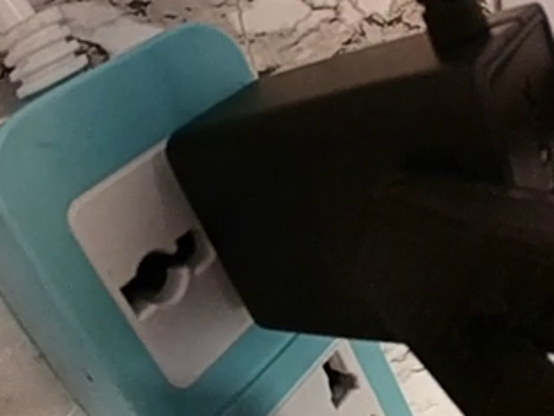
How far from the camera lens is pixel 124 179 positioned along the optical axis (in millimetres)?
81

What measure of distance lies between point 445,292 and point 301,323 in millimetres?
35

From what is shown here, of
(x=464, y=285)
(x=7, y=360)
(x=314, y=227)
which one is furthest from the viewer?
(x=7, y=360)

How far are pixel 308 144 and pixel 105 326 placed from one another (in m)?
0.04

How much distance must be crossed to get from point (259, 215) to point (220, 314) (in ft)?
0.08

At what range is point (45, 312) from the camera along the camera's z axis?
0.08 meters

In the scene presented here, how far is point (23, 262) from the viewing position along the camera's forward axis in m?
0.07

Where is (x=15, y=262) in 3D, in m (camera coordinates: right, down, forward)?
(-0.037, 0.008, 0.079)

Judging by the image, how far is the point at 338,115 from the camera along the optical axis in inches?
2.47

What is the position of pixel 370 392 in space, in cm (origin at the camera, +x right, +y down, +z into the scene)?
(1.9, 3.8, 11.7)

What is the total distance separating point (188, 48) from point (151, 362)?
4.7 centimetres

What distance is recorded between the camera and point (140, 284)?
0.284 feet

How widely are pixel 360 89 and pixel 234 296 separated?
4.7 cm

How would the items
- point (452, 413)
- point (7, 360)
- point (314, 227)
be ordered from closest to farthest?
1. point (314, 227)
2. point (7, 360)
3. point (452, 413)

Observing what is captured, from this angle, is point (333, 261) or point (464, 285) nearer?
point (464, 285)

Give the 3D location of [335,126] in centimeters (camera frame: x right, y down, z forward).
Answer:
(0.6, -0.9, 6.3)

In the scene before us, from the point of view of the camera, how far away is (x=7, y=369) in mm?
103

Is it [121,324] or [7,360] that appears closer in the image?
[121,324]

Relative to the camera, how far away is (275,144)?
0.07m

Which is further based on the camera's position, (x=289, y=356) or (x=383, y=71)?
(x=289, y=356)

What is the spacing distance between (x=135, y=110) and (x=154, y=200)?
0.043 ft

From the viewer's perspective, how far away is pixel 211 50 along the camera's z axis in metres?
0.09

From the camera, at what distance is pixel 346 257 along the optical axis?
0.07 metres
